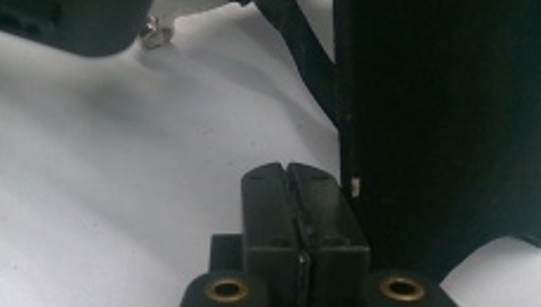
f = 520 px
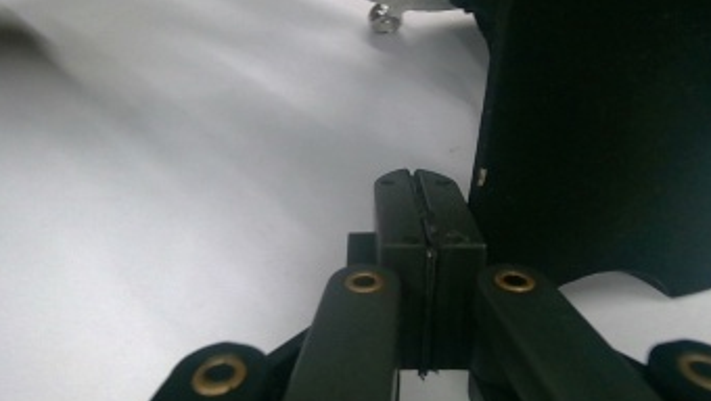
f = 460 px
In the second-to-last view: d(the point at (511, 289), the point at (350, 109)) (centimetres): 6.6
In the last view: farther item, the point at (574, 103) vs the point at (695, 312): point at (695, 312)
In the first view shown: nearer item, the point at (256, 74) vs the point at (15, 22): point at (15, 22)
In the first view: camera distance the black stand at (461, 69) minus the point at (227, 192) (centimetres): -3.9
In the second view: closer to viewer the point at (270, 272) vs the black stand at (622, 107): black stand at (622, 107)
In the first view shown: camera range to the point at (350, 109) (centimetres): 8.6
